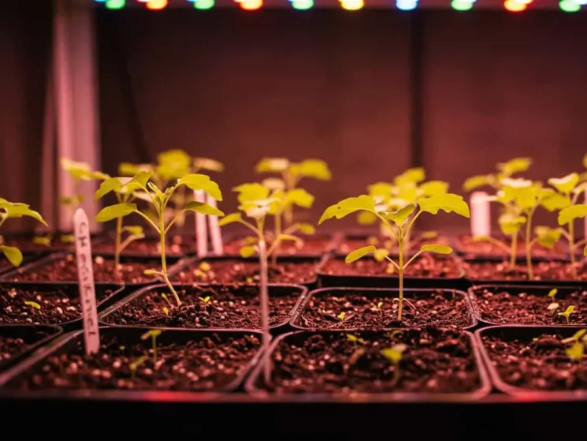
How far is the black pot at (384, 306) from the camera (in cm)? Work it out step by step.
Opposite edges: (299, 308), (471, 308)
True span ≈ 8.1 cm
Span in pixels = 471 - 299 = 172 px
Focal length ≈ 900 px
Distance from the camera = focal length × true span / span in pixels = 900 × 8.1 / 172 = 42.4 cm
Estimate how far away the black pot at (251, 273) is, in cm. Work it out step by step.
Opposite edges: (172, 273), (316, 274)
True span ≈ 8.2 cm
Span in pixels = √((316 - 172)² + (274 - 273)²) = 144 px
Distance from the camera = focal length × true span / span in pixels = 900 × 8.2 / 144 = 51.2 cm
